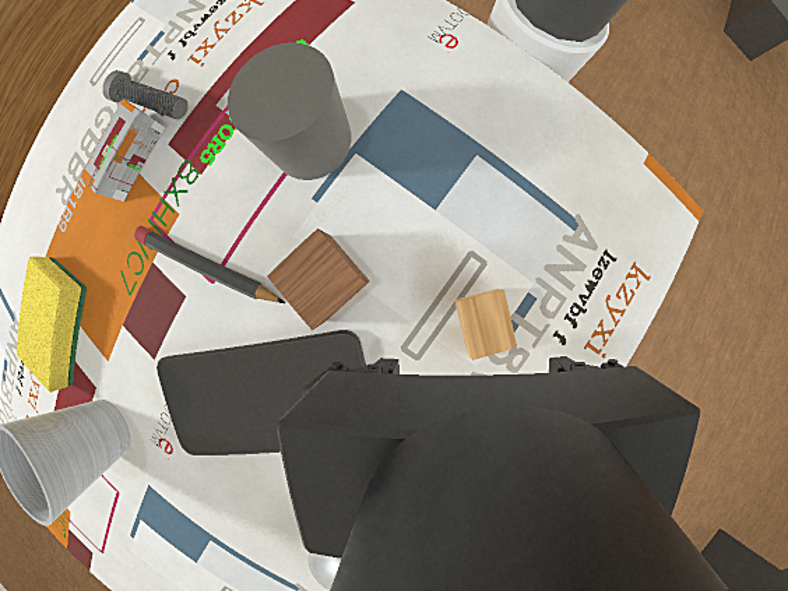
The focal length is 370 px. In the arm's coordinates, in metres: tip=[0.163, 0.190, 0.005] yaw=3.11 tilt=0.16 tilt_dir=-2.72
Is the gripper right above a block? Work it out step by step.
Block: at (485, 323)
Going straight down, the gripper lands at: (454, 346)
Error right in the picture ≈ 0.016 m
Error up in the picture ≈ 0.017 m
Picture right, in the arm's axes = (cos(yaw), sin(yaw)) = (cos(3.11), sin(3.11)) = (-1.000, 0.032)
Picture up, in the arm's axes = (-sin(yaw), cos(yaw)) = (-0.032, -1.000)
Move = error right · picture right + error up · picture up = 0.016 · (-1.000, 0.032) + 0.017 · (-0.032, -1.000) = (-0.017, -0.016) m
New position = tip + move = (0.163, 0.190) + (-0.017, -0.016) = (0.146, 0.174) m
Distance to move = √((-0.017)² + (-0.016)²) = 0.023 m
Lined up (within 0.02 m)? 0.023 ≥ 0.02, so no
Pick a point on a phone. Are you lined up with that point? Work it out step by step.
Phone: at (246, 389)
Going straight down, the gripper lands at: (454, 346)
Error right in the picture ≈ -0.130 m
Error up in the picture ≈ -0.028 m
Picture right, in the arm's axes = (cos(yaw), sin(yaw)) = (cos(3.11), sin(3.11)) = (-1.000, 0.032)
Picture up, in the arm's axes = (-sin(yaw), cos(yaw)) = (-0.032, -1.000)
Move = error right · picture right + error up · picture up = -0.130 · (-1.000, 0.032) + (-0.028) · (-0.032, -1.000) = (0.131, 0.024) m
New position = tip + move = (0.163, 0.190) + (0.131, 0.024) = (0.294, 0.214) m
Distance to move = √(0.131² + 0.024²) = 0.133 m
Lined up (within 0.02 m)? 0.133 ≥ 0.02, so no
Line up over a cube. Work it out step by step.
Cube: at (317, 278)
Going straight down, the gripper lands at: (454, 346)
Error right in the picture ≈ -0.074 m
Error up in the picture ≈ 0.042 m
Picture right, in the arm's axes = (cos(yaw), sin(yaw)) = (cos(3.11), sin(3.11)) = (-1.000, 0.032)
Picture up, in the arm's axes = (-sin(yaw), cos(yaw)) = (-0.032, -1.000)
Move = error right · picture right + error up · picture up = -0.074 · (-1.000, 0.032) + 0.042 · (-0.032, -1.000) = (0.073, -0.044) m
New position = tip + move = (0.163, 0.190) + (0.073, -0.044) = (0.236, 0.146) m
Distance to move = √(0.073² + (-0.044)²) = 0.085 m
Lined up already (within 0.02 m)? 0.085 ≥ 0.02, so no
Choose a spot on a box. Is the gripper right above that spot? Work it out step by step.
Box: at (122, 151)
Going straight down, the gripper lands at: (454, 346)
Error right in the picture ≈ -0.225 m
Error up in the picture ≈ 0.121 m
Picture right, in the arm's axes = (cos(yaw), sin(yaw)) = (cos(3.11), sin(3.11)) = (-1.000, 0.032)
Picture up, in the arm's axes = (-sin(yaw), cos(yaw)) = (-0.032, -1.000)
Move = error right · picture right + error up · picture up = -0.225 · (-1.000, 0.032) + 0.121 · (-0.032, -1.000) = (0.221, -0.128) m
New position = tip + move = (0.163, 0.190) + (0.221, -0.128) = (0.384, 0.062) m
Distance to move = √(0.221² + (-0.128)²) = 0.255 m
Lined up (within 0.02 m)? 0.255 ≥ 0.02, so no
